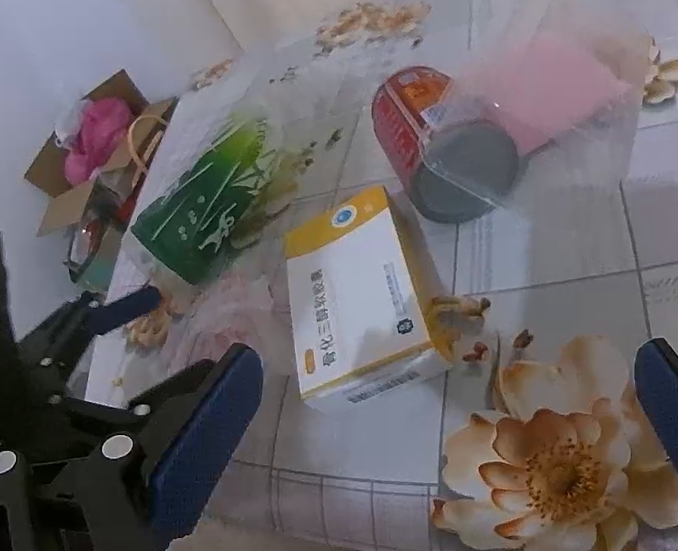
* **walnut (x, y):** Walnut not found
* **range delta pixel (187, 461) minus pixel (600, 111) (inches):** -6
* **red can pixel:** (430, 133)
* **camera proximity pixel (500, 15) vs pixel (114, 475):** pixel (114, 475)
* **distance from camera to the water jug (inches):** Water jug not visible
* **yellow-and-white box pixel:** (356, 298)
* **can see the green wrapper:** 1
